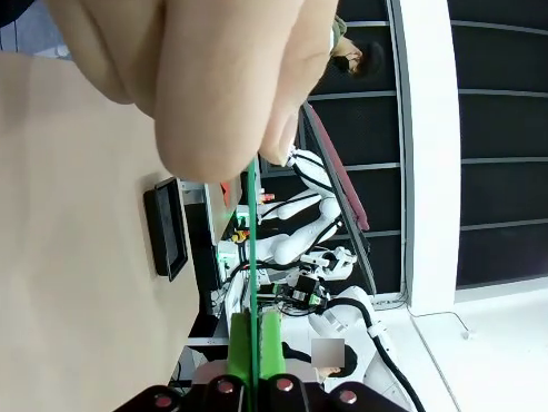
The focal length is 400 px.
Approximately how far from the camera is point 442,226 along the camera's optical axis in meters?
4.413

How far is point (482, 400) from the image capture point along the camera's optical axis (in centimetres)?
310.2

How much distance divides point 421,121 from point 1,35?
3939 mm

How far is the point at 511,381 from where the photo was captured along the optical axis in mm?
3237

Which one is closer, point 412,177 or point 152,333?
point 152,333

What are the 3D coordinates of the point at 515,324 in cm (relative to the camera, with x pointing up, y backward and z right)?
(-136.6, -405.6, 289.2)

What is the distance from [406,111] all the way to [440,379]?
9.318ft

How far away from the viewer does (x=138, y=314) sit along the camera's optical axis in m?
0.621

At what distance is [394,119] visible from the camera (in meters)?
4.423

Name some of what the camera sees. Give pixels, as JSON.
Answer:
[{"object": "PCB", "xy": [253, 222]}]

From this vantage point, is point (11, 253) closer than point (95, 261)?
Yes

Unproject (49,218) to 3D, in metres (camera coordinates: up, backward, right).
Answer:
(-0.012, -0.400, -0.249)

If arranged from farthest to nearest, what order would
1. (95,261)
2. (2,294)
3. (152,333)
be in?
(152,333) > (95,261) > (2,294)

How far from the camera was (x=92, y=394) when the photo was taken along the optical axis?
1.419ft

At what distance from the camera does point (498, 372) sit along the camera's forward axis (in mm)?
3400

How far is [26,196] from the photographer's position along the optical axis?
359 mm

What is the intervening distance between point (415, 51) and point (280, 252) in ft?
10.250

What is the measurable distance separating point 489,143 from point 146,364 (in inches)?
187.85
